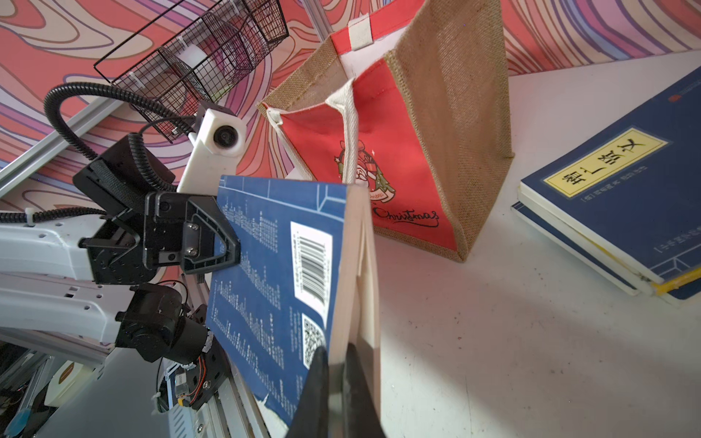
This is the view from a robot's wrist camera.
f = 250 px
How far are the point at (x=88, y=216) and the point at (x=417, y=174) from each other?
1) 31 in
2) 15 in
2

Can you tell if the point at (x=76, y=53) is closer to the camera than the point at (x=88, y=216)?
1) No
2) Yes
1

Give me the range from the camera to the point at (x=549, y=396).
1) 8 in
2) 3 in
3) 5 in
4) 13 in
1

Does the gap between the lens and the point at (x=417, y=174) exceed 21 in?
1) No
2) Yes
1

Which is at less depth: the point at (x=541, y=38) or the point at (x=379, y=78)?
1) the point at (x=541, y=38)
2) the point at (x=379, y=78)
2

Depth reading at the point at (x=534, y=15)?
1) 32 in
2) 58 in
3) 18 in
3

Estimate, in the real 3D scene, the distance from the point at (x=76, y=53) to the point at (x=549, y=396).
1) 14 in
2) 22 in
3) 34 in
3

